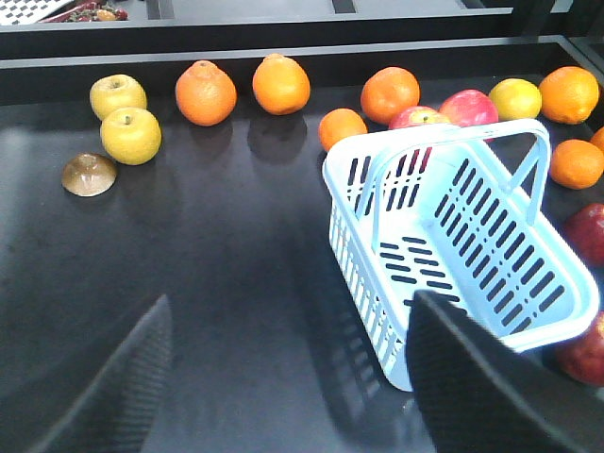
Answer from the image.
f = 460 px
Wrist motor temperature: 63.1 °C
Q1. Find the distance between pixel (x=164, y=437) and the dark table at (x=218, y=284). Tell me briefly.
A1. It's about 173 millimetres.

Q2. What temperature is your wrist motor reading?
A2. My wrist motor is reading 63.1 °C.

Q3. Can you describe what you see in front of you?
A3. A white slotted plastic basket sits on a dark surface, with orange, yellow and red fruit-like objects along the back and right side.

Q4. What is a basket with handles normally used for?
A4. Holding and carrying things.

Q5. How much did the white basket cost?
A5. Can't tell from a photo.

